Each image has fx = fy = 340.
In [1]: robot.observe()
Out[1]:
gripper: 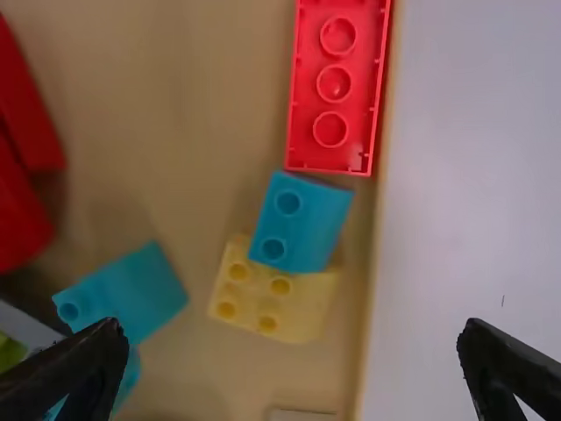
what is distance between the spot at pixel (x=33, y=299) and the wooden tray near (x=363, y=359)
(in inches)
Around 6.3in, point to point.
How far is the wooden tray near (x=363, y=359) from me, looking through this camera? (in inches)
6.2in or so.
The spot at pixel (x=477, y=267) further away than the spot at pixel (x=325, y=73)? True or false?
True.
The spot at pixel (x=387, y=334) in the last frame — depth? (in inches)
Close to 6.0in.
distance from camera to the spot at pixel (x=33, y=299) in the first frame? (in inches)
6.5in from the camera.
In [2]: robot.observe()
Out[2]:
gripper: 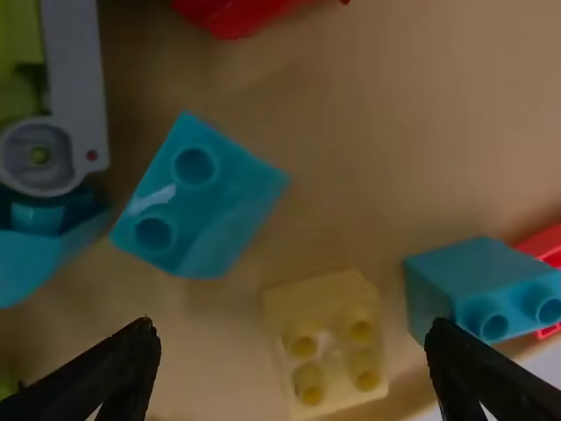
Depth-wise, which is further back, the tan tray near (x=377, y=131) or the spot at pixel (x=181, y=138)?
The tan tray near (x=377, y=131) is further away.
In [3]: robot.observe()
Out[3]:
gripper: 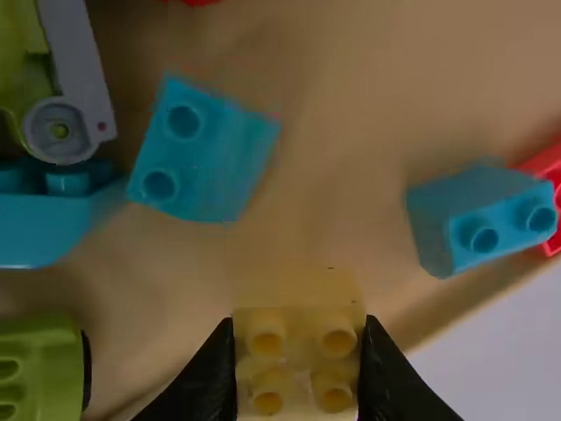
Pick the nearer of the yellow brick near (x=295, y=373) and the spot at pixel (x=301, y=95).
The yellow brick near (x=295, y=373) is in front.
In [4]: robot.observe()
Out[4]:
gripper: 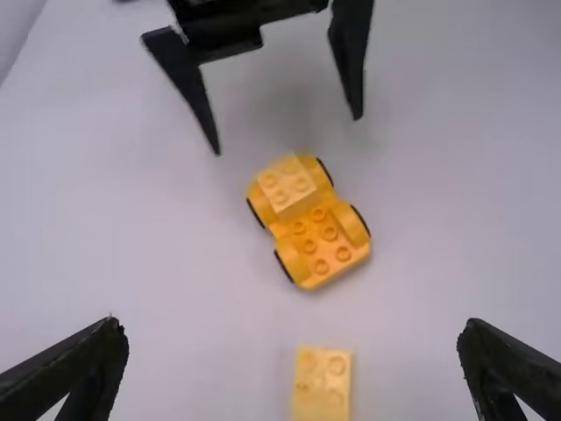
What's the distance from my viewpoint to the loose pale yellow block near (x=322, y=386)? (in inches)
It's about 7.5in away.
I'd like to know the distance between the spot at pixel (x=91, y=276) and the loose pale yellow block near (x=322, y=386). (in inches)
~8.3in
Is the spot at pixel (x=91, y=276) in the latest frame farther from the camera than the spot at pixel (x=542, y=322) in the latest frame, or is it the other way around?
The spot at pixel (x=91, y=276) in the latest frame, by depth.
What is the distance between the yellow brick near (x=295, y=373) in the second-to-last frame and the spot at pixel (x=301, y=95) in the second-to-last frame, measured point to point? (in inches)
The distance is about 3.2in.
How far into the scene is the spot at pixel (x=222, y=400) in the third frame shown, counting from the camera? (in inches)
Close to 3.1in.
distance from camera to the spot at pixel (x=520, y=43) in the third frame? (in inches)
Close to 4.4in.
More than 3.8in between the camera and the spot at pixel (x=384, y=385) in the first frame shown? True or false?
True.
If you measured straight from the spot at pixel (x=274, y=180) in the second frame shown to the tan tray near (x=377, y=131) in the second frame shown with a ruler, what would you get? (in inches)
Somewhere around 1.7in.
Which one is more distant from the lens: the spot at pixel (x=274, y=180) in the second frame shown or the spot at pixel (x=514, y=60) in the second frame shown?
My answer is the spot at pixel (x=514, y=60) in the second frame shown.
